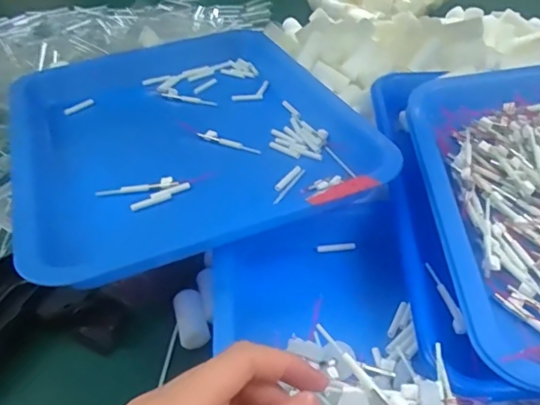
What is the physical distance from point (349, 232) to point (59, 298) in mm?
222

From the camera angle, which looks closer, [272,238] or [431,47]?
[272,238]

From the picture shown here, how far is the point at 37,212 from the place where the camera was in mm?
365

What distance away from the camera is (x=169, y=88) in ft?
1.785

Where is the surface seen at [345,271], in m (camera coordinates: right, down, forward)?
(0.059, 0.054, 0.400)

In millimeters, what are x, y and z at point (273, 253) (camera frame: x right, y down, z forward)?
(3, 37, 379)

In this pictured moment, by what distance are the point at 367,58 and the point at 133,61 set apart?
252 mm

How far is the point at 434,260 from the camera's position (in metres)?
0.348

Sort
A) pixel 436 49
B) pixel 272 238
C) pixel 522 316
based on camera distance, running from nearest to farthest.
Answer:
pixel 522 316 → pixel 272 238 → pixel 436 49

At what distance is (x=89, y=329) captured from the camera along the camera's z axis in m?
0.389

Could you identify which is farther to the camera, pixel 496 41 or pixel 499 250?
pixel 496 41

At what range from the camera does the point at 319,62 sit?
0.540m

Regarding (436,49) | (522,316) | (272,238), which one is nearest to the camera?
(522,316)

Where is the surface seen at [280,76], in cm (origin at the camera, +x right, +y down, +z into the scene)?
(1.1, -12.9, 53.2)

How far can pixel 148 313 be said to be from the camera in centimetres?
38.8

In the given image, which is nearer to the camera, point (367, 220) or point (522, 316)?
point (522, 316)

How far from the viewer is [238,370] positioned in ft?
0.681

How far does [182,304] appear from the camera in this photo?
1.265 feet

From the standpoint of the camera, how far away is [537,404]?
0.964 ft

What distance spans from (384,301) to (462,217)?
94 millimetres

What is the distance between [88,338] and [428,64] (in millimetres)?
413

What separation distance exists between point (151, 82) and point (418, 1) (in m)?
0.402

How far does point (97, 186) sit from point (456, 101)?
0.997 feet
